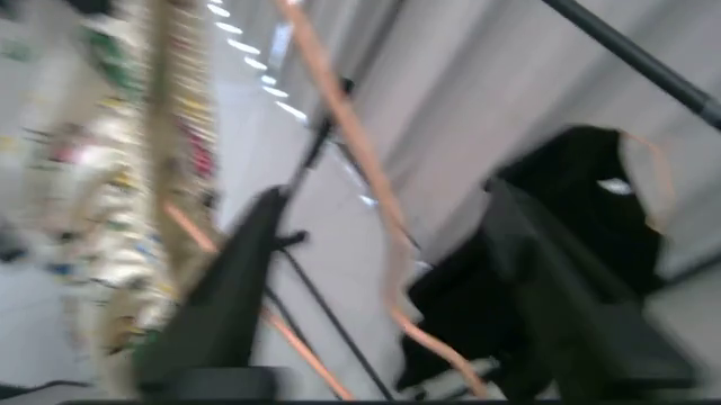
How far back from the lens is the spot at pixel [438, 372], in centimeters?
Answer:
79.9 cm
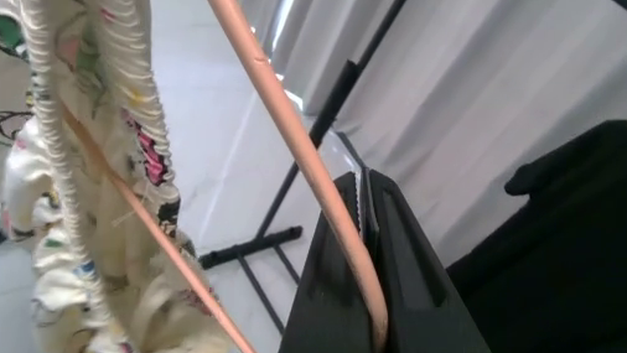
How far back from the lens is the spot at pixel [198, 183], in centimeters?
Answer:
146.1 cm
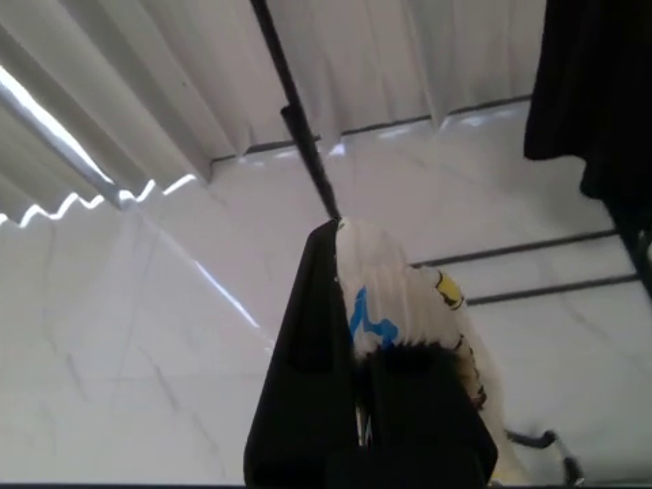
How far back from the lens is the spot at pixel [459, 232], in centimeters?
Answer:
137.2 cm
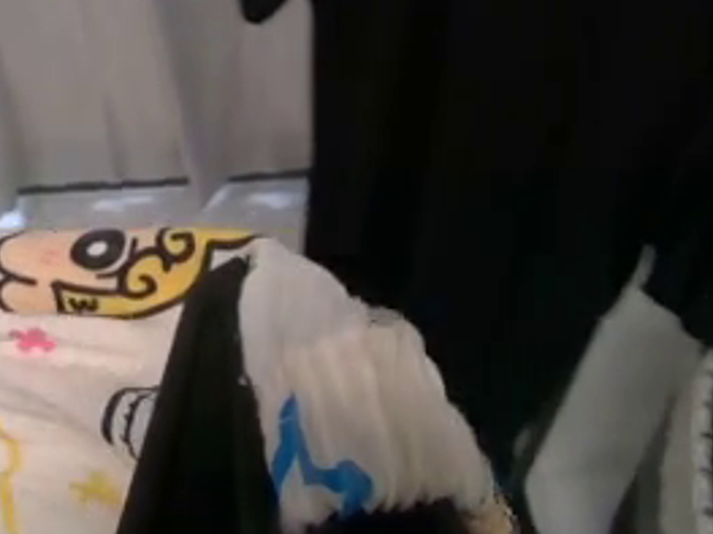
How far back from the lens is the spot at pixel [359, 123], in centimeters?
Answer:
80.3 cm
